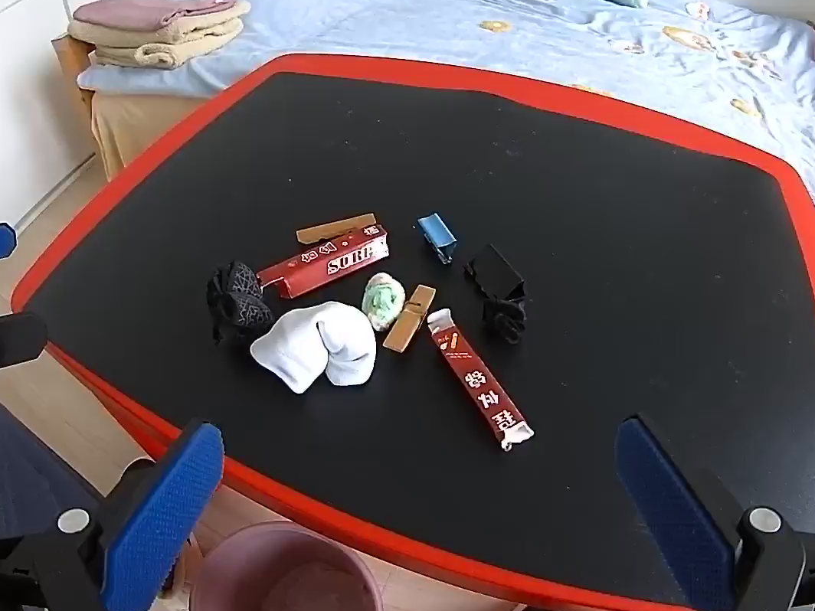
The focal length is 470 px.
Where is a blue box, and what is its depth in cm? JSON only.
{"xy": [436, 238], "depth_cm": 31.6}
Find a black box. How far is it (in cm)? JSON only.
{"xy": [498, 272], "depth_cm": 30.3}
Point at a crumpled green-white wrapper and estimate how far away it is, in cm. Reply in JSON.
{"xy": [383, 295], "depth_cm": 28.5}
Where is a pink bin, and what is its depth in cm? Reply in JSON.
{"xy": [287, 609], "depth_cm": 52.0}
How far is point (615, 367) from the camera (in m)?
0.267
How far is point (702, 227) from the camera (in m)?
0.349
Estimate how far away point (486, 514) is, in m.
0.213
